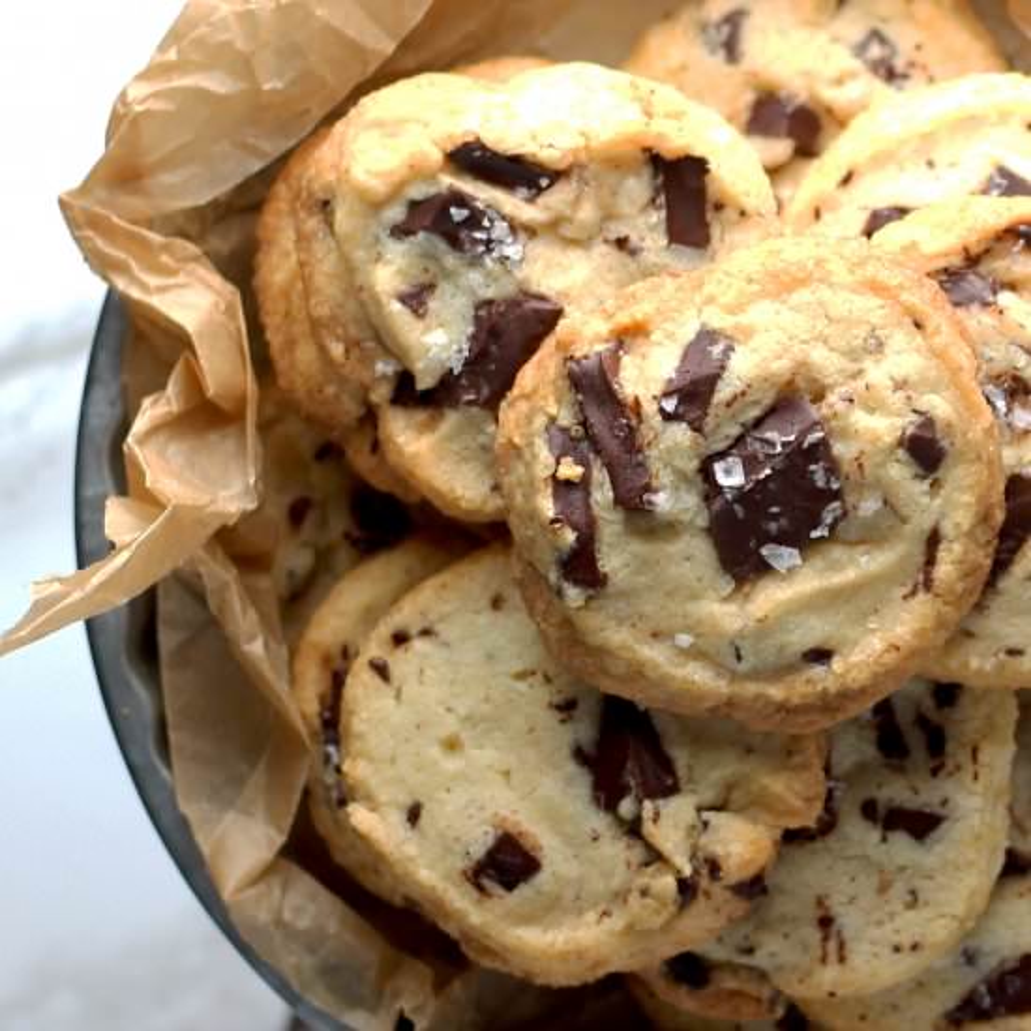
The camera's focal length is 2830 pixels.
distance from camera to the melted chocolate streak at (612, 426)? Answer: 40.9 cm
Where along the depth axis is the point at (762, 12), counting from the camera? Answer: 48.1 cm
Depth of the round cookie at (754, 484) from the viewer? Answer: 40.6 cm
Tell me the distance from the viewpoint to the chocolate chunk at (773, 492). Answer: 40.6 cm
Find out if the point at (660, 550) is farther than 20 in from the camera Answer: nope
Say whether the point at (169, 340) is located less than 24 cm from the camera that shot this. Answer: nope
